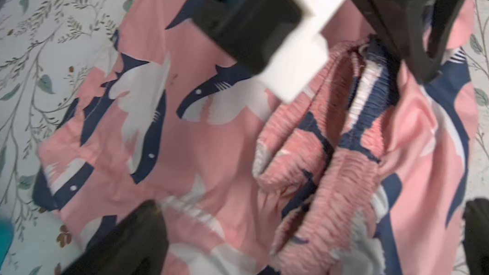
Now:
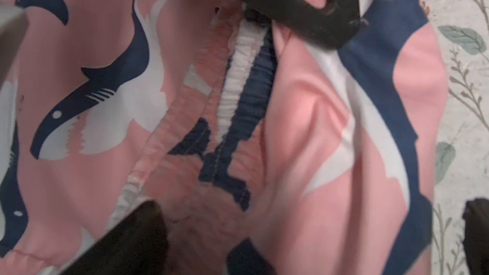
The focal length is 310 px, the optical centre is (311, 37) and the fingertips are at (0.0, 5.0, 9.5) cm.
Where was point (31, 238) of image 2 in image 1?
[156, 174]
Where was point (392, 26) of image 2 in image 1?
[454, 78]
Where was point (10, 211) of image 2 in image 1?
[146, 153]
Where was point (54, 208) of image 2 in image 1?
[181, 156]
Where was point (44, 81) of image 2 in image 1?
[192, 67]
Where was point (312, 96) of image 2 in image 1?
[419, 107]
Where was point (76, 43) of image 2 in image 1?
[214, 47]
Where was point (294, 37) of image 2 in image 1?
[410, 73]
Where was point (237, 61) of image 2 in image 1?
[363, 82]
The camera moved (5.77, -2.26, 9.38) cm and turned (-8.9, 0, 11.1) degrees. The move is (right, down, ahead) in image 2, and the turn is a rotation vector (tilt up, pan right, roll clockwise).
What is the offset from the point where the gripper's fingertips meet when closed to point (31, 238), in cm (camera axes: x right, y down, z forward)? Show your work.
Match in image 1: (156, 174)
Lens distortion: small
With the camera's turn undone = (156, 174) rotated by (8.9, 0, -11.1) degrees = (188, 145)
Parallax in x = 188 - 31 = 157 px
Pixels from centre = 188 - 311 = -123 px
Depth = (focal length * move right - pixels from centre * move ahead) / parallax = (310 * 5.77 - (-123) * 9.38) / 157 = (1788.7 - (-1153.74)) / 157 = 2942.44 / 157 = 18.7 cm
Right of the camera ≈ -17.0 cm
Down from the camera ≈ 11.4 cm
Offset = (right, down, depth) - fingertips = (-17.0, 11.4, 18.7) - (0.0, 5.0, 9.5) = (-17.0, 6.4, 9.2) cm
If I closed now, would that point be between the fingertips? no
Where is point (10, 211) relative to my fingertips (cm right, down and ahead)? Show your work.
Match in image 1: (146, 153)
Lens distortion: small
With the camera's turn undone = (146, 153) rotated by (8.9, 0, -11.1) degrees = (174, 129)
Parallax in x = 174 - 10 = 164 px
Pixels from centre = 174 - 311 = -137 px
Depth = (focal length * move right - pixels from centre * move ahead) / parallax = (310 * 5.77 - (-137) * 9.38) / 164 = (1788.7 - (-1285.06)) / 164 = 3073.76 / 164 = 18.7 cm
Right of the camera ≈ -18.2 cm
Down from the camera ≈ 9.8 cm
Offset = (right, down, depth) - fingertips = (-18.2, 9.8, 18.7) - (0.0, 5.0, 9.5) = (-18.2, 4.8, 9.2) cm
If I closed now, would that point be between the fingertips? no
